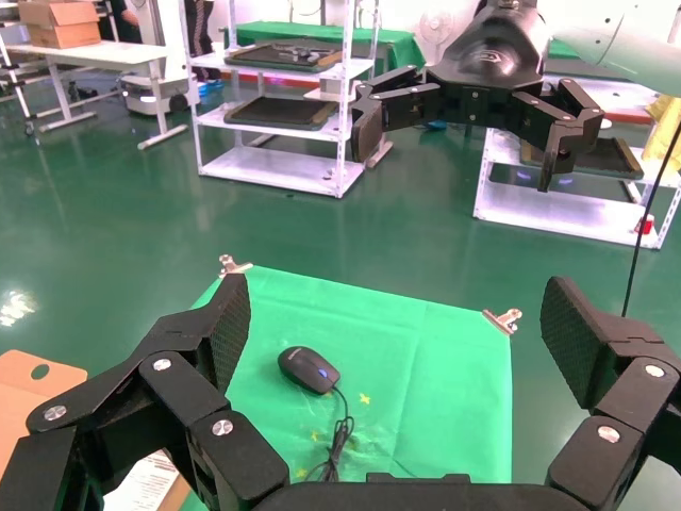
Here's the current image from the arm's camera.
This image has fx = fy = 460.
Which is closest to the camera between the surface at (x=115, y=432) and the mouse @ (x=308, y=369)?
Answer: the surface at (x=115, y=432)
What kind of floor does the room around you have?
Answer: The room has a smooth, shiny dark green floor.
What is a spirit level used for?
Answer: A spirit level is used to check whether a surface is perfectly horizontal or vertical.
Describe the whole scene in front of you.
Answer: Your open black gripper is above a green cloth on which a black computer mouse lies with its cord bundled up. Another black gripper on a robot arm hangs down at the top right. Behind them are white shelves and tables on a shiny green floor, with a cardboard box on the table at the left.
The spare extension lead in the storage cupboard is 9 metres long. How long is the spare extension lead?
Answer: 9 metres
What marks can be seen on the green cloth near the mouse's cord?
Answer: Small yellow marks
